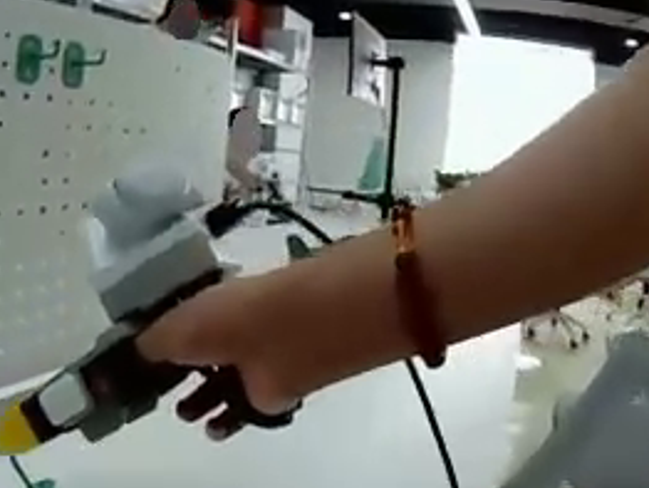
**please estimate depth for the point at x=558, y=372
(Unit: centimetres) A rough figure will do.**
Approximately 286 centimetres.

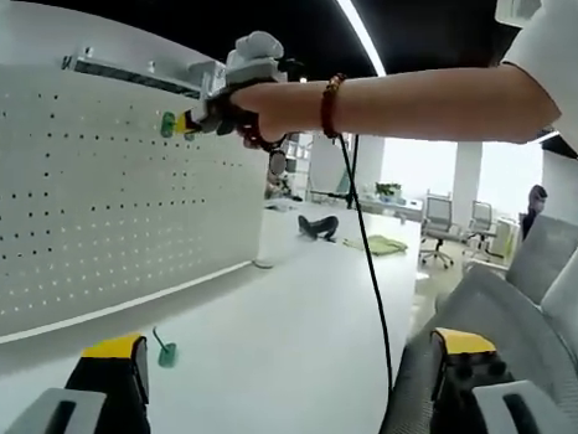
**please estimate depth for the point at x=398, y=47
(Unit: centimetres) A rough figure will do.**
Approximately 279 centimetres.

